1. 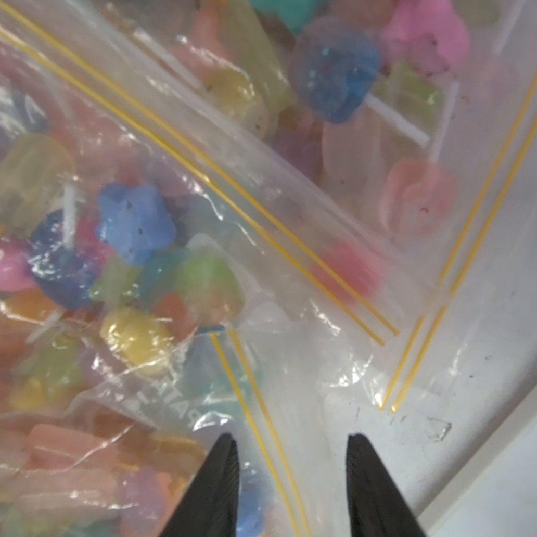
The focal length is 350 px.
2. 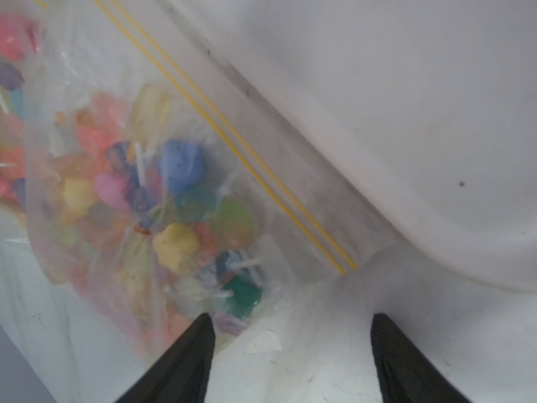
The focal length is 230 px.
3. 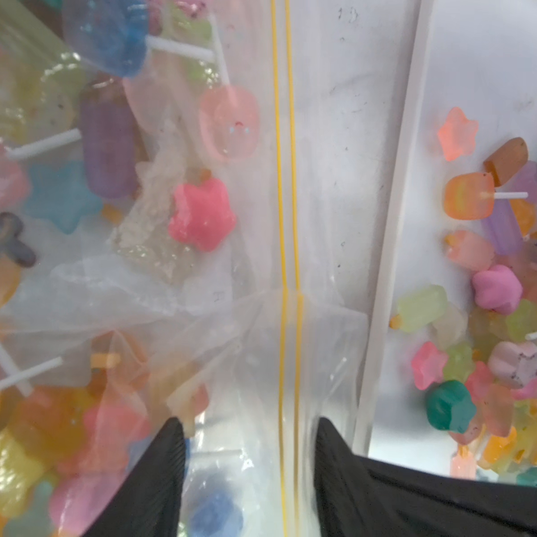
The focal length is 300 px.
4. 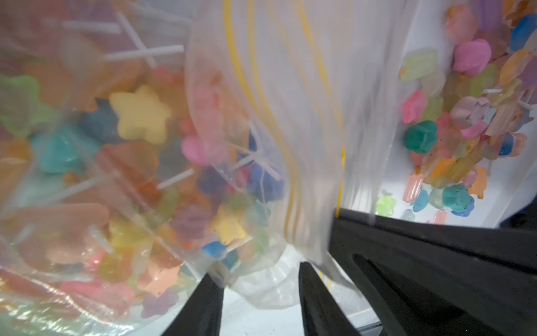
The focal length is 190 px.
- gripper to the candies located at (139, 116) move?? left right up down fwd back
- 5.3 cm left, 6.9 cm up and 1.7 cm forward
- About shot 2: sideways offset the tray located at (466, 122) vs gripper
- 4.9 cm right
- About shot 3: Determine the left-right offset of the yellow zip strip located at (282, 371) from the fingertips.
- 1.2 cm right
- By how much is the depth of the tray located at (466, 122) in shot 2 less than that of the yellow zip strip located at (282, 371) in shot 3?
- 6.2 cm
